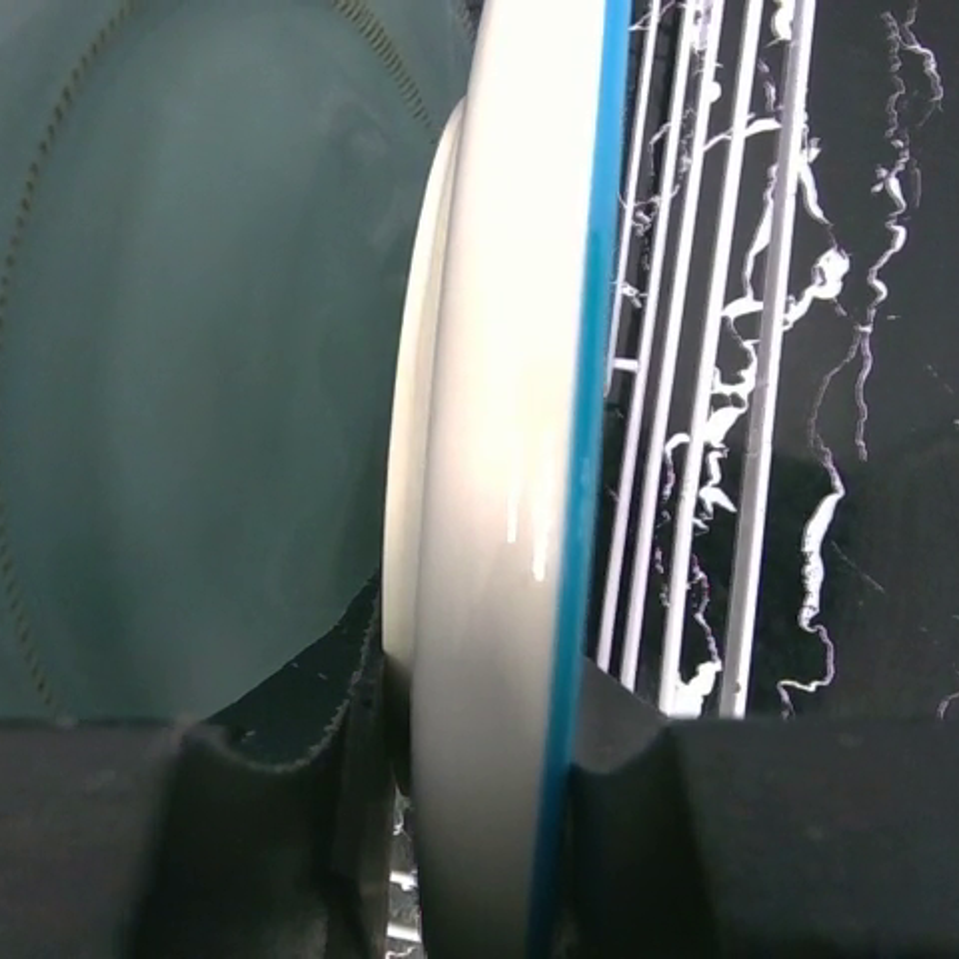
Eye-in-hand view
Work out how far the plate seen at (520,338) is from the camera's viewpoint.
1: 7 cm
2: 2 cm
3: 12 cm
4: 4 cm
1: 7 cm
